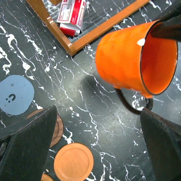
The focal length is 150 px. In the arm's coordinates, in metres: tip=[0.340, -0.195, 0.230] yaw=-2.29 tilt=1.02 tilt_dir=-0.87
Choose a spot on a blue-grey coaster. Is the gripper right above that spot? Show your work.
Blue-grey coaster: at (14, 94)
Spot straight below the gripper: (78, 110)
Offset right in the image ≈ -0.144 m
Offset up in the image ≈ 0.034 m
Image right, in the arm's axes = (cos(yaw), sin(yaw)) = (cos(-2.29), sin(-2.29)) = (-0.659, -0.752)
Image up, in the arm's axes = (-sin(yaw), cos(yaw)) = (0.752, -0.659)
Move = offset right × image right + offset up × image up = -0.144 × (-0.659, -0.752) + 0.034 × (0.752, -0.659) = (0.120, 0.086) m
Target = tip + move = (0.340, -0.195) + (0.120, 0.086) = (0.460, -0.109) m
Length of the move = √(0.120² + 0.086²) = 0.148 m
Lined up (within 0.02 m)? 0.148 ≥ 0.02, so no
